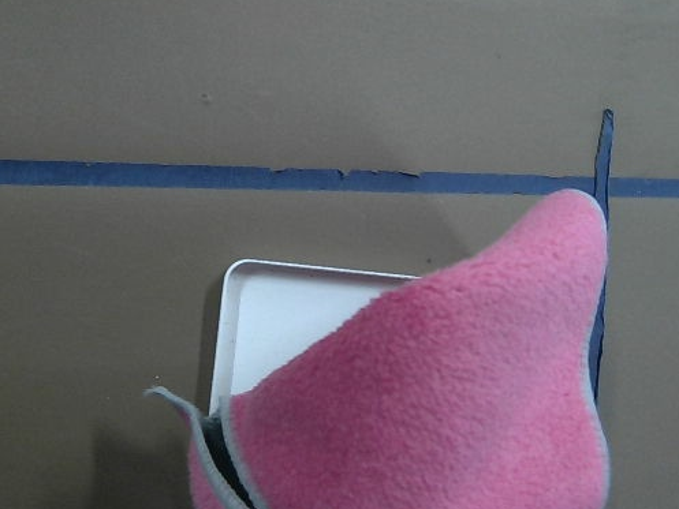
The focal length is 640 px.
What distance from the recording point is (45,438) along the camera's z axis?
263 millimetres

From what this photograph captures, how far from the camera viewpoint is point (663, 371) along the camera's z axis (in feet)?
1.128

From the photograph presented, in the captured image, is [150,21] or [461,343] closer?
[461,343]

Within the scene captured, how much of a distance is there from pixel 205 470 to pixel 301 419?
0.040 metres

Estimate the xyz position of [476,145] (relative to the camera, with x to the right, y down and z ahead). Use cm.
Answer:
(6.5, -5.2, 30.7)

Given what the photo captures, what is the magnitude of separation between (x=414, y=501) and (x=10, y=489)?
19.8cm

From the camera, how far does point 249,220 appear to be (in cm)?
28.0

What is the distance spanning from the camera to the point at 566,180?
0.321 m

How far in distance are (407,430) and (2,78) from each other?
214 millimetres

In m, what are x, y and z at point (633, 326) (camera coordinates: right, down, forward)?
(0.153, 0.038, 0.337)

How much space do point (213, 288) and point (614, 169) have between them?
0.209 metres

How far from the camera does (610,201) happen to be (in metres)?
0.328

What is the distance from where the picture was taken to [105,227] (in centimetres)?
26.5

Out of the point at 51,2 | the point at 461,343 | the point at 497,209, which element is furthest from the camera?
the point at 497,209

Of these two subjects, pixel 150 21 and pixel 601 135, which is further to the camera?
pixel 601 135

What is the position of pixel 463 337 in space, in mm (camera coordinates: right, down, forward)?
(28, 19, 146)

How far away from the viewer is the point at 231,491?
6.65 inches

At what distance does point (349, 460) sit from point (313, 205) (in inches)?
6.14

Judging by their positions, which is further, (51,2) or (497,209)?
(497,209)

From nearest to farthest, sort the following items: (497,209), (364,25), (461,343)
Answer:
(461,343)
(364,25)
(497,209)

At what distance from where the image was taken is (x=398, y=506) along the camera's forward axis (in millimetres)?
146

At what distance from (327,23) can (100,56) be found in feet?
0.322

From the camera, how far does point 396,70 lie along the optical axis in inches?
11.57
